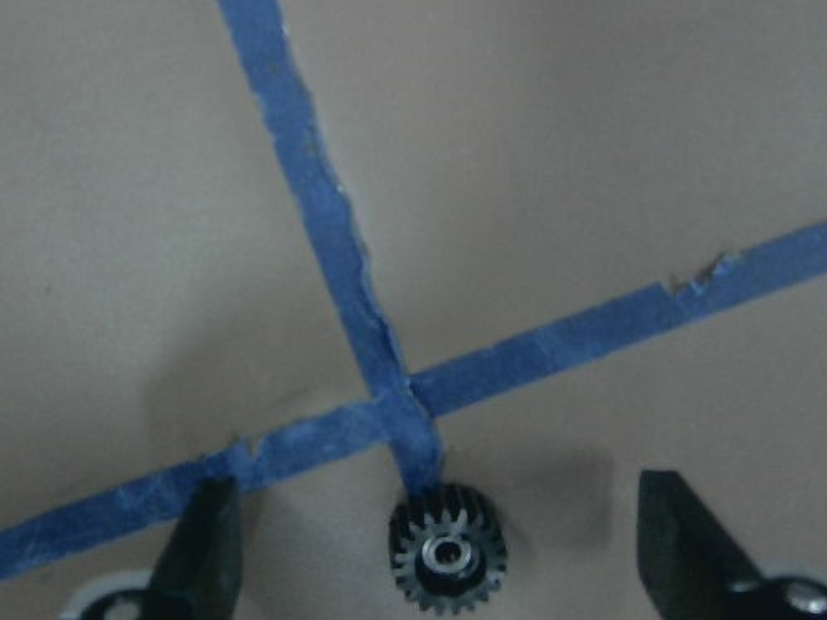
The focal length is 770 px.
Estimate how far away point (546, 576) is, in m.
0.156
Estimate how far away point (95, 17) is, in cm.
13.6
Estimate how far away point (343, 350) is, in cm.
14.7
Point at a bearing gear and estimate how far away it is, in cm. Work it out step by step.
Location: (446, 541)
Edges: (391, 569), (501, 532)
Size in pixels = √((501 - 391)² + (569 - 532)²) = 116 px
True size ≈ 2.2 cm
Distance from the camera = focal length × true size / size in pixels = 770 × 2.2 / 116 = 14.6 cm
